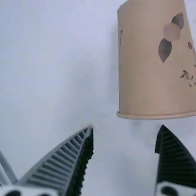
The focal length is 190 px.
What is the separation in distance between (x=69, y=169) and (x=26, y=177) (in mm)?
20

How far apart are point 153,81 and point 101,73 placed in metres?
0.094

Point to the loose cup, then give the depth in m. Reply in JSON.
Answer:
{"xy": [159, 65], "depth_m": 0.119}

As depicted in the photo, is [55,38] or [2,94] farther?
[2,94]

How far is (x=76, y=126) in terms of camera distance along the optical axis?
25.0 centimetres

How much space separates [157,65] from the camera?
12.0cm

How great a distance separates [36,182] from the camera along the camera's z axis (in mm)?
85

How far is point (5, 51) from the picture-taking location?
0.915 ft

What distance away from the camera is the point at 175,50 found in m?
0.119

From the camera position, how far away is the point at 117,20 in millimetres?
181

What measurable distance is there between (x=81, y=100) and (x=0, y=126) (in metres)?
0.198

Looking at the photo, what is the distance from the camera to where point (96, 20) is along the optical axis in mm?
192

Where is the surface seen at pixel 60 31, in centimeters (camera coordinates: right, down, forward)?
(-4.5, -7.9, 22.1)

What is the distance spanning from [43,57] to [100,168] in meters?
0.165

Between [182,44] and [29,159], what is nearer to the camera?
[182,44]

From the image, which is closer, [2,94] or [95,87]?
[95,87]

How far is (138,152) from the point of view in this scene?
21.0 centimetres

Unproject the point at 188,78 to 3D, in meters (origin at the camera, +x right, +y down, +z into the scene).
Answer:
(0.059, -0.012, 0.120)
